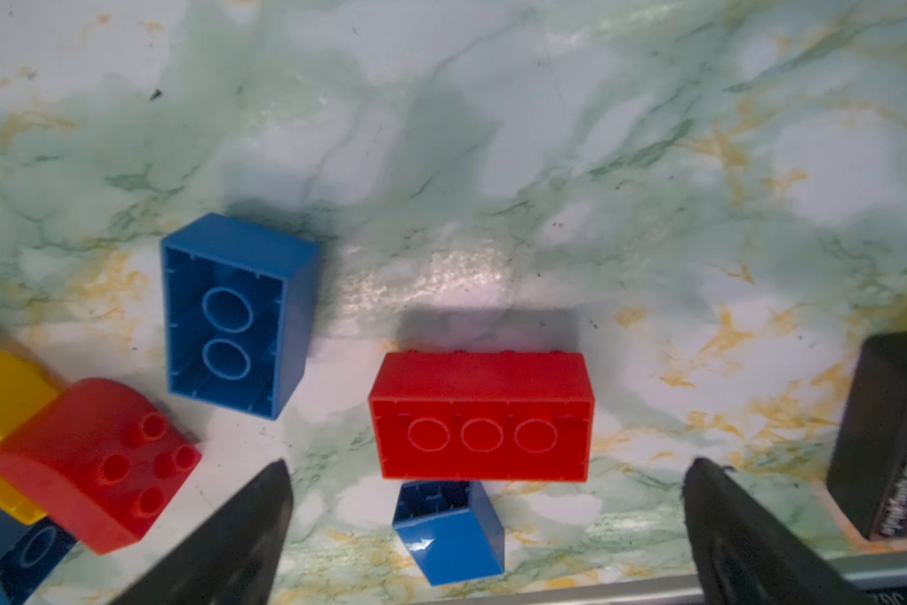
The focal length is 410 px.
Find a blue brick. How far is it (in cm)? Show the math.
Position in the image: (241, 274)
Edge pixels: (213, 403), (249, 223)
Size in pixels = √((249 - 213)² + (403 - 223)²) = 184 px
Physical size ≈ 5.2 cm
Depth = focal length × physical size / size in pixels = 410 × 5.2 / 184 = 11.6 cm
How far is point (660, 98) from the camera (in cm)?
10.3
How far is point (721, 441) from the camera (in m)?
0.147
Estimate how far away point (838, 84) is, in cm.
10.0
